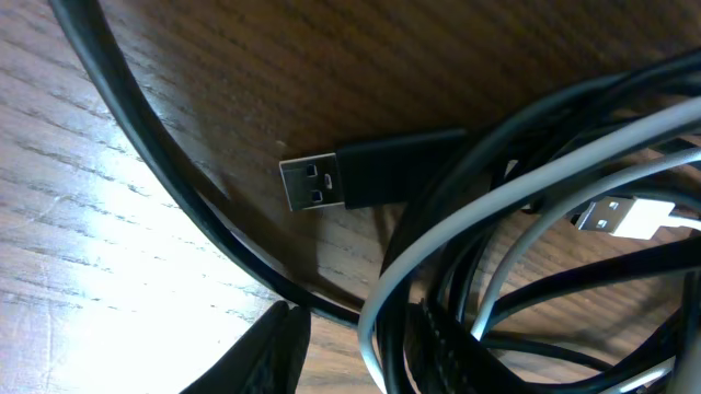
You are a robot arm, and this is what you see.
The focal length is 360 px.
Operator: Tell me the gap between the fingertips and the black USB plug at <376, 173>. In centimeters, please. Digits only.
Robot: 4.2
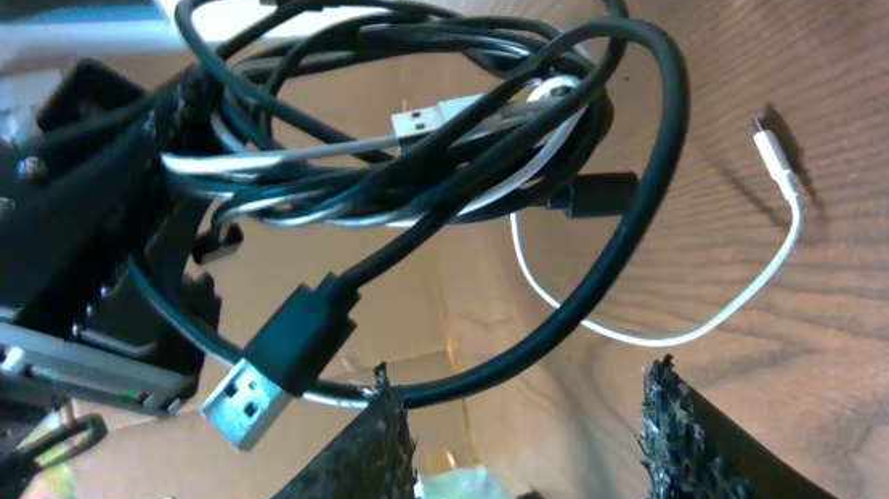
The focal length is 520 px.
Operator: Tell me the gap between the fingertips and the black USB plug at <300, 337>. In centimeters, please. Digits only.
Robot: 4.2
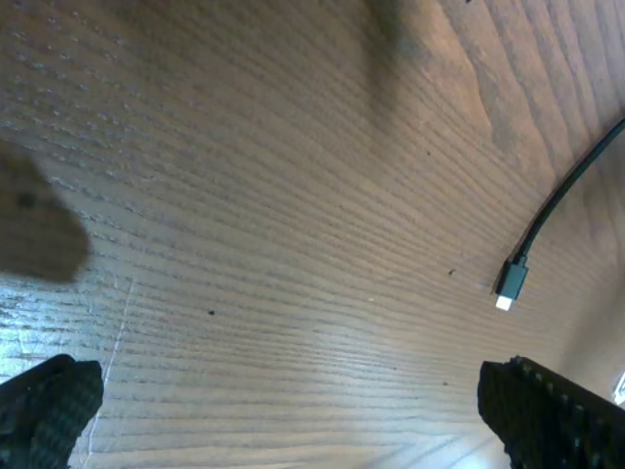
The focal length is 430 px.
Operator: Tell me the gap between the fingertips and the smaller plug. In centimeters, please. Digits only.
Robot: 20.2
